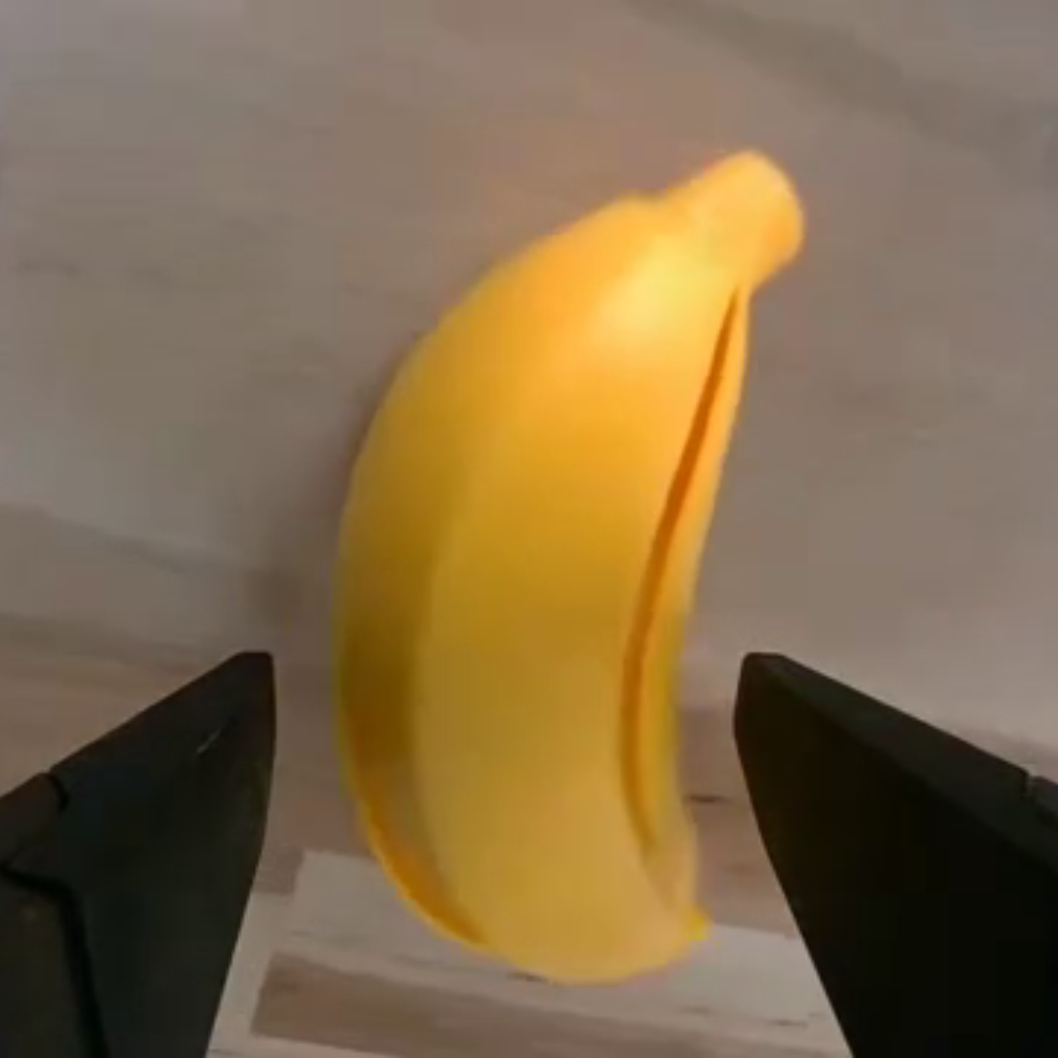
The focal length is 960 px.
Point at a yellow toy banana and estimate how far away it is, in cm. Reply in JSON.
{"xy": [527, 515], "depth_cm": 8.5}
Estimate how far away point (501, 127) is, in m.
0.090
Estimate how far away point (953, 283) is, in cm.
9.8
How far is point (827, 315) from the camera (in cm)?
9.9
